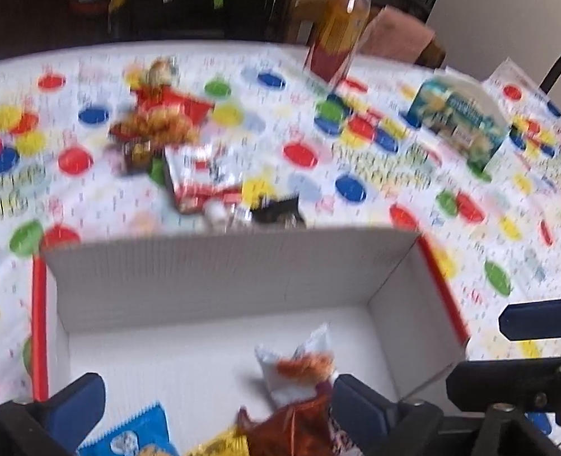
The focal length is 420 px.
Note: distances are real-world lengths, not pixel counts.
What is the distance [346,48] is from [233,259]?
1.491 ft

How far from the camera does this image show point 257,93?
58.2 cm

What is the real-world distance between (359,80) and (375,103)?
0.07 metres

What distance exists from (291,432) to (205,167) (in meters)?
0.27

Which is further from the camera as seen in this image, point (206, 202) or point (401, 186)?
point (401, 186)

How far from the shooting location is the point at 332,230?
29.1 cm

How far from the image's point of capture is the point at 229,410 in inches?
11.47

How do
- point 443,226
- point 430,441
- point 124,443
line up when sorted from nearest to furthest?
point 430,441
point 124,443
point 443,226

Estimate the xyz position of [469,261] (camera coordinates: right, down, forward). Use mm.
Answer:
(236, 35, 481)

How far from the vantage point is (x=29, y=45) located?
1825mm

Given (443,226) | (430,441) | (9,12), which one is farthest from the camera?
(9,12)

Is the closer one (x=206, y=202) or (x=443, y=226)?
(x=206, y=202)

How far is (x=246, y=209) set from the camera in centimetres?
42.7

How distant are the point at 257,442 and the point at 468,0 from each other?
4.599 ft

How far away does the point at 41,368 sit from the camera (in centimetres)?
17.8

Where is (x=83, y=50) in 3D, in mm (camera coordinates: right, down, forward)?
(-297, -293, 567)

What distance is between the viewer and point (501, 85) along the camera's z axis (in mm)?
852

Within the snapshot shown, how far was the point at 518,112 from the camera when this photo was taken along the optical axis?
32.32 inches

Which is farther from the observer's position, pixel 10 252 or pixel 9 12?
pixel 9 12

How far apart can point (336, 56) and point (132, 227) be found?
0.42 metres

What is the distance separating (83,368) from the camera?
0.28 metres

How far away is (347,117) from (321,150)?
0.11 m

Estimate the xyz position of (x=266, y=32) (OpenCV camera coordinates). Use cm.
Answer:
(-4.5, -102.4, 201.9)
